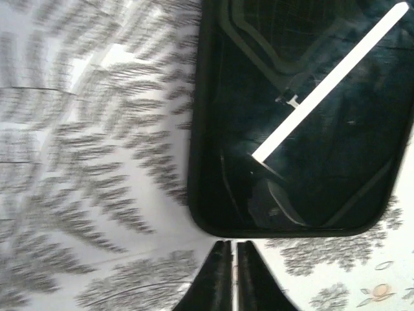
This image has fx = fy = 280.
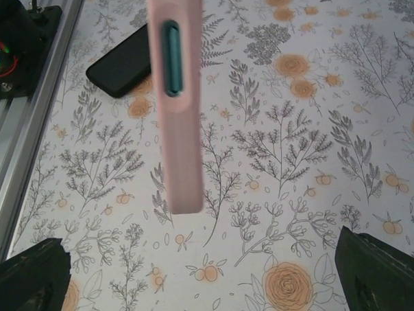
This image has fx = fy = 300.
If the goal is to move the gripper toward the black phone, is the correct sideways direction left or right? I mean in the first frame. Right.
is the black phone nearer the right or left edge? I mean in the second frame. Left.
